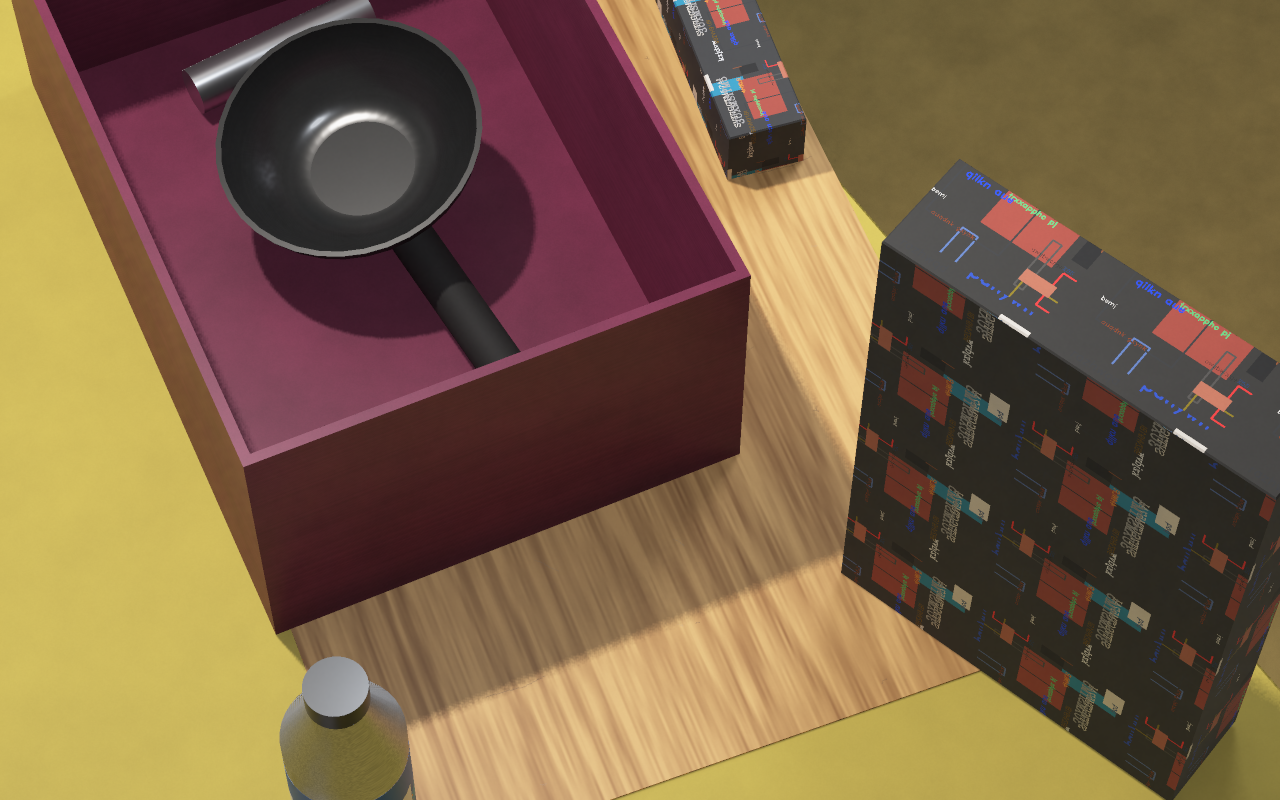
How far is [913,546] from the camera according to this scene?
161.0 centimetres

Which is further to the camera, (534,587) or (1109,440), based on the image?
(534,587)

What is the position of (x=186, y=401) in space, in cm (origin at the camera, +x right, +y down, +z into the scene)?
(-23.0, 0.1, 166.6)

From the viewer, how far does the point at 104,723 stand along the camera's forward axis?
5.384 ft

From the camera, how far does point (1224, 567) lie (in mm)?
1426

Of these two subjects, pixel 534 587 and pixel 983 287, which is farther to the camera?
pixel 534 587

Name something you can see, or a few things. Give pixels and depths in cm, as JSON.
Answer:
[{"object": "bowl", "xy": [349, 138], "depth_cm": 178.3}]

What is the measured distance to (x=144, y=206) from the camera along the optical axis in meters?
1.798

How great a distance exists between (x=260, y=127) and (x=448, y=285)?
0.139 m

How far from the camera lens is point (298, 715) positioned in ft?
4.903

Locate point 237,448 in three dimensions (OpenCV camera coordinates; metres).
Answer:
(-0.187, 0.023, 1.526)

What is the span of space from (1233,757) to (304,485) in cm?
48.1

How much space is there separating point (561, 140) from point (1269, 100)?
1278mm

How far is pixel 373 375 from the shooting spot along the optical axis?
1743 mm

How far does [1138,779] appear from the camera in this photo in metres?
1.625

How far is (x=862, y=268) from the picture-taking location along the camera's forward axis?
178.4 cm

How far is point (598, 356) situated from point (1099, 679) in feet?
0.939

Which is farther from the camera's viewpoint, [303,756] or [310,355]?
[310,355]
